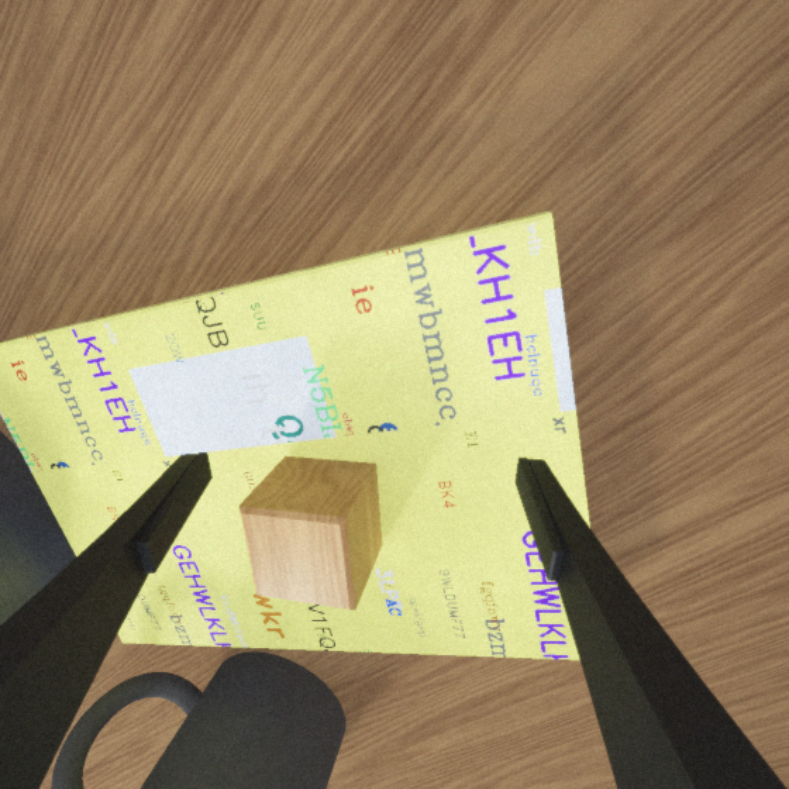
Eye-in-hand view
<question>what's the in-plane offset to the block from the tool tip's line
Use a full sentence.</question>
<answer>The gripper is lined up with the block once it moves 1.3 centimeters left and 1.5 centimeters down.</answer>
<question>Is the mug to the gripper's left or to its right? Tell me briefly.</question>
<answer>Measured against the claw, the mug lies left.</answer>
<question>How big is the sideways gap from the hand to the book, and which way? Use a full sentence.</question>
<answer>The horizontal offset in the image from the tool tip to the book is 1.0 centimeters left.</answer>
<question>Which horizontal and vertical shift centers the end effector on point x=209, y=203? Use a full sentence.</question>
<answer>Before approaching point x=209, y=203, the arm must first move 5.3 centimeters left and 5.9 centimeters up.</answer>
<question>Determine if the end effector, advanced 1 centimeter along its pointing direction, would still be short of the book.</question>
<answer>Yes</answer>
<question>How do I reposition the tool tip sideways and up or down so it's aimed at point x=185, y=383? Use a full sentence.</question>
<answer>Centering the claw on point x=185, y=383 means moving it 6.1 centimeters left and 0.6 centimeters up.</answer>
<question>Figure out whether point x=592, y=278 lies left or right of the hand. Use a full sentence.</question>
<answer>Horizontally, point x=592, y=278 is offset from the gripper to the right.</answer>
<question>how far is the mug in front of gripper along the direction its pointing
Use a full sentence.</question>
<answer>Measured along the approach axis, the fingertips are short of the mug by 1.2 centimeters.</answer>
